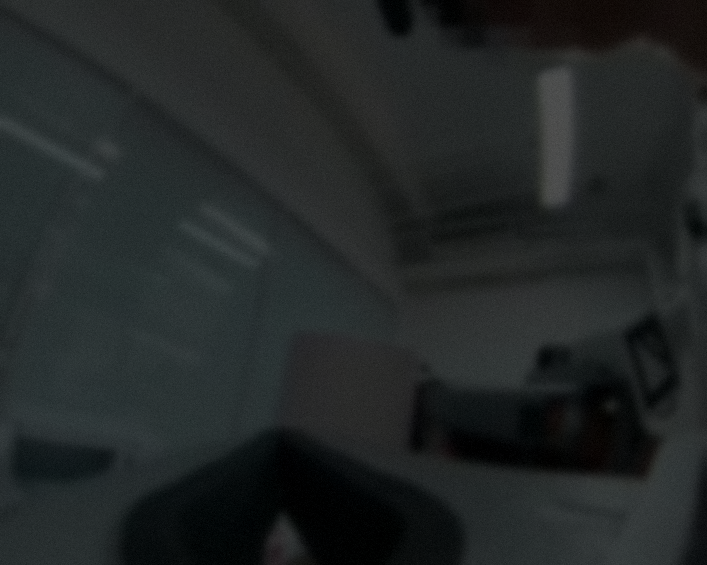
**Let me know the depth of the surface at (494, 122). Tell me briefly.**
2.52 m from the camera.

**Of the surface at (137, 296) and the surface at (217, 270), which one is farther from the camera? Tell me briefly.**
It would be the surface at (217, 270).

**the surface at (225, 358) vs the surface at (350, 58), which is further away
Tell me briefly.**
I'd go with the surface at (350, 58).

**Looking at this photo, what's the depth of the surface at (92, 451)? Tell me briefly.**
0.66 m.

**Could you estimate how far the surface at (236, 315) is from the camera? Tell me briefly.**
It's roughly 1.51 m from the lens.

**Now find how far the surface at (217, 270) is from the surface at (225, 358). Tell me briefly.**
The distance is about 0.50 m.

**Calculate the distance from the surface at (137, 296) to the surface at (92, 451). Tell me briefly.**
About 0.70 m apart.

